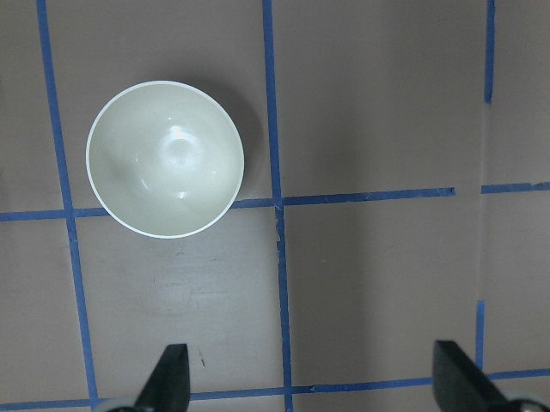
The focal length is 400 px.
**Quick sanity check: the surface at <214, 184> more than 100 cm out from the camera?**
No.

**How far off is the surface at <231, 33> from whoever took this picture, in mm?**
The surface at <231, 33> sits about 433 mm away.

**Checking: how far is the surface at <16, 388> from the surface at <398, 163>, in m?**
I'd say 0.539 m.

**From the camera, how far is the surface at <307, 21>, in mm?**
It's 433 mm away.

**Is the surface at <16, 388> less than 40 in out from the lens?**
Yes.

